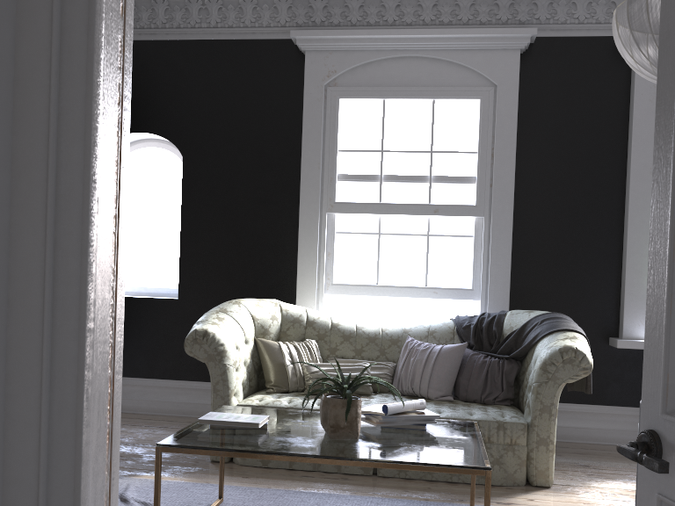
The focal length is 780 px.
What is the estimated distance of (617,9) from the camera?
361 cm

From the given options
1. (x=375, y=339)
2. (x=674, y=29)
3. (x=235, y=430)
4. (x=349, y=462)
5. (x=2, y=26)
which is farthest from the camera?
(x=375, y=339)

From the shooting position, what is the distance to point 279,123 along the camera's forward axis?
7104mm

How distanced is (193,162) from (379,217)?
1.79 metres

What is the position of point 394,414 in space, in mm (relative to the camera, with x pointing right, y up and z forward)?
(288, -820, 3928)

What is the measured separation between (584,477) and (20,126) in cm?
543

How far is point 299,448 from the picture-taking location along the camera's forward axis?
3392 mm

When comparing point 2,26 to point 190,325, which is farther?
point 190,325

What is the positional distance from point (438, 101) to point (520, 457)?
3192mm

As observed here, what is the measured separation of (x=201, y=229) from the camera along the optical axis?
7.16m

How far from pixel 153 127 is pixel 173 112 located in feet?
0.77

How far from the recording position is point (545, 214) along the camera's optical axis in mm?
6781

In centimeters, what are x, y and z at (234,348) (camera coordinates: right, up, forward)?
(-74, -68, 554)

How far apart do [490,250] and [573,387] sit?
4.70 ft

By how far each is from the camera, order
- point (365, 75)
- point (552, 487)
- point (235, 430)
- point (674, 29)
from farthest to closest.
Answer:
point (365, 75)
point (552, 487)
point (235, 430)
point (674, 29)

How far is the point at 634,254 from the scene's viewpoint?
21.5ft

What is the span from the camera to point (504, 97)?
22.1ft

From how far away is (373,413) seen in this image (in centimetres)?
388

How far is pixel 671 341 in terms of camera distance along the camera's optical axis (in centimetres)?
159

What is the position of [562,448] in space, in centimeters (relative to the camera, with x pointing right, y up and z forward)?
(184, -161, 636)

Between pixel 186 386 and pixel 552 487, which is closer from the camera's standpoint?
pixel 552 487

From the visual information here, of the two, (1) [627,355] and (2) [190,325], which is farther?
(2) [190,325]

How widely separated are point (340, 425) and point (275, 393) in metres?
2.21
